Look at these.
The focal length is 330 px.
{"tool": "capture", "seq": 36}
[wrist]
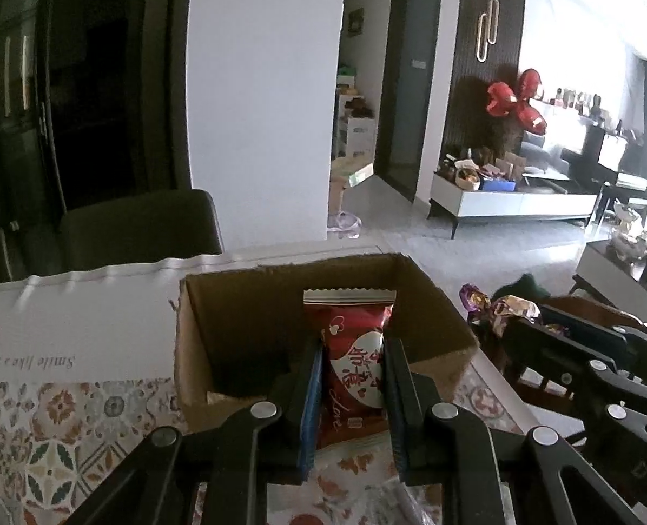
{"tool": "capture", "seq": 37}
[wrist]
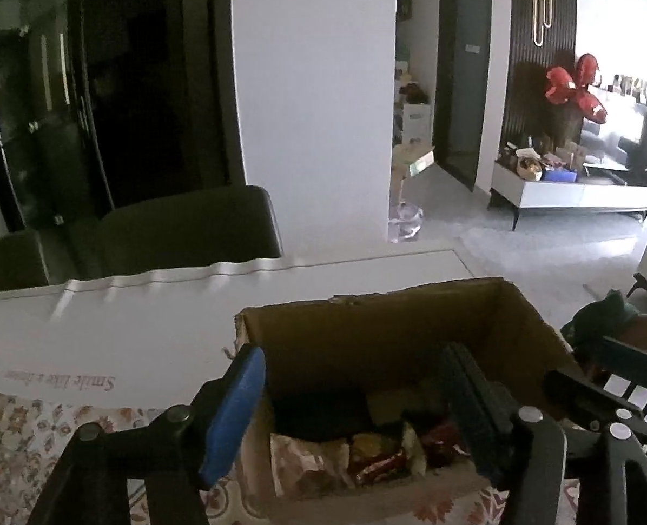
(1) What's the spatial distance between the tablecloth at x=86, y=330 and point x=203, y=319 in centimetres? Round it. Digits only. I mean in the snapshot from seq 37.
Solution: 23
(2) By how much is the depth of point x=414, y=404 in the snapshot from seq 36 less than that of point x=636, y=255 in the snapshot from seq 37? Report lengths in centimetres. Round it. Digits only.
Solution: 167
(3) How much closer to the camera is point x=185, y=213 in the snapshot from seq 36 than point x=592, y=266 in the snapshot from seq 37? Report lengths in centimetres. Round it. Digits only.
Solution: 106
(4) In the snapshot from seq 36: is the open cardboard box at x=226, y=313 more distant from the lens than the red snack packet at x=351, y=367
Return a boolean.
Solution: true
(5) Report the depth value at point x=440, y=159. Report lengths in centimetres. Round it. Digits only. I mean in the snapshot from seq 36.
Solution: 237
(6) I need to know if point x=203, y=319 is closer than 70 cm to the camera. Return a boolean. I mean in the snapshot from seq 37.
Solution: true
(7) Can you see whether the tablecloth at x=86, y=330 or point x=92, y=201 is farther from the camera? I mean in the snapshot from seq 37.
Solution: point x=92, y=201
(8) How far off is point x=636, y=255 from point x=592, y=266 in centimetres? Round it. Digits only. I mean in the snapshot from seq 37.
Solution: 70
